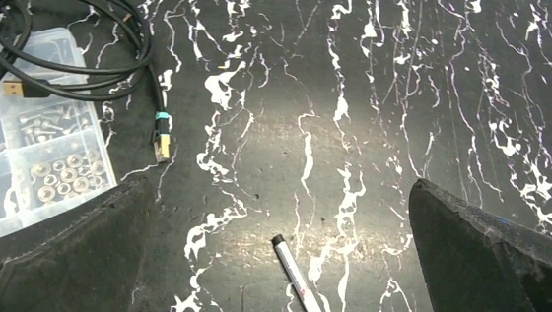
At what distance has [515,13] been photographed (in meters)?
0.53

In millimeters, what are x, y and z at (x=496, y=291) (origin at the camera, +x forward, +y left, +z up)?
(89, -46, -28)

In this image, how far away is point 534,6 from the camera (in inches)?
21.11

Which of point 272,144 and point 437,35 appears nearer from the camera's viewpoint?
point 272,144

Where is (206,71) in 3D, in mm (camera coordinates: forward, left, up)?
(424, 69, 85)

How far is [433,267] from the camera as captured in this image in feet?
0.42

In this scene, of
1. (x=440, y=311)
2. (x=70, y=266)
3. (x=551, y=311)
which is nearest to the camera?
(x=551, y=311)

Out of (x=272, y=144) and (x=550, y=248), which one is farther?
(x=272, y=144)

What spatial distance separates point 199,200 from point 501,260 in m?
0.32

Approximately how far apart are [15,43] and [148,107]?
0.12m

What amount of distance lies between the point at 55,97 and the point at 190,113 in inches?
4.53

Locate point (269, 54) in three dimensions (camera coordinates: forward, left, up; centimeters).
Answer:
(44.3, 0.7, 10.7)

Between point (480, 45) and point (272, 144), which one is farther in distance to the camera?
point (480, 45)

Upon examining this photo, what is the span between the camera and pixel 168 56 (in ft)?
1.39

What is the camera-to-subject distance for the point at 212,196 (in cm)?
38.3

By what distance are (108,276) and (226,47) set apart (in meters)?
0.35

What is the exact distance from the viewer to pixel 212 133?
1.323 ft

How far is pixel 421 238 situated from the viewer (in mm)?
138

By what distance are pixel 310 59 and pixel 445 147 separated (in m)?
0.17

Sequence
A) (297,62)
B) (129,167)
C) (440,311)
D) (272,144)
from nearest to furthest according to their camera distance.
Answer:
(440,311)
(129,167)
(272,144)
(297,62)

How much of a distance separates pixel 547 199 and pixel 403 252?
179 millimetres

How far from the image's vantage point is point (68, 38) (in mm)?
367

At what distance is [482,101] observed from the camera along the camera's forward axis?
1.539 ft
